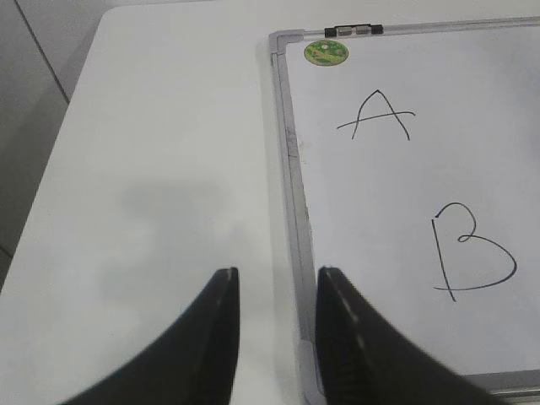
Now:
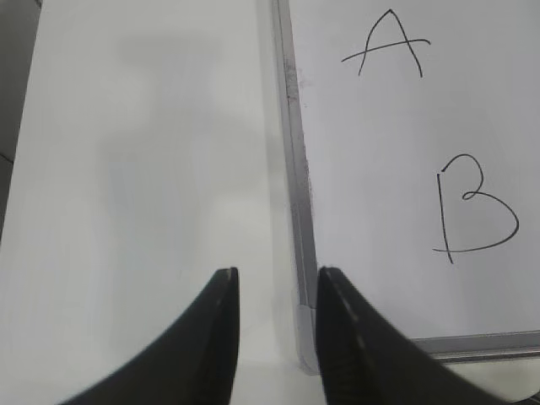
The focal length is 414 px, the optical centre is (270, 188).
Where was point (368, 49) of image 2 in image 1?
[359, 119]
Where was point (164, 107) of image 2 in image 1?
[177, 163]
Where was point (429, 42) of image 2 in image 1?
[414, 114]
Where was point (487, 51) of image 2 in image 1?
[465, 121]
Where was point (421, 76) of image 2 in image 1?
[408, 140]
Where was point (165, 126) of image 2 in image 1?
[177, 178]
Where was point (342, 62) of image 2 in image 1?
[337, 129]
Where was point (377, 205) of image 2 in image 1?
[375, 246]
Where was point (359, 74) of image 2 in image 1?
[352, 139]
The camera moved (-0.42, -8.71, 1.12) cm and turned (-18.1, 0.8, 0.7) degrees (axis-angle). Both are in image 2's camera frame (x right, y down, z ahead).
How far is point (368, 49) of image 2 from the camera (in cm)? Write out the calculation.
In image 1: (359, 119)
Lens distortion: small
Without the rotation = (359, 119) rotated by (18.1, -0.8, -0.7) degrees = (361, -29)
Shift in y = -29 - 49 = -78 px
Pixels from centre = -29 - 188 = -217 px
Depth = (focal length × move down - pixels from centre × move ahead) / shift = (414 × (-8.71) - (-217) × 1.12) / (-78) = (-3605.94 - (-243.04)) / (-78) = -3362.9 / (-78) = 43.1 cm
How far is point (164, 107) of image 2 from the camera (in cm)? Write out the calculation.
In image 1: (177, 163)
Lens distortion: small
Without the rotation = (177, 163) rotated by (18.1, -0.8, -0.7) degrees = (163, 25)
Shift in y = 25 - 107 = -82 px
Pixels from centre = 25 - 188 = -163 px
Depth = (focal length × move down - pixels from centre × move ahead) / shift = (414 × (-8.71) - (-163) × 1.12) / (-82) = (-3605.94 - (-182.56)) / (-82) = -3423.38 / (-82) = 41.7 cm
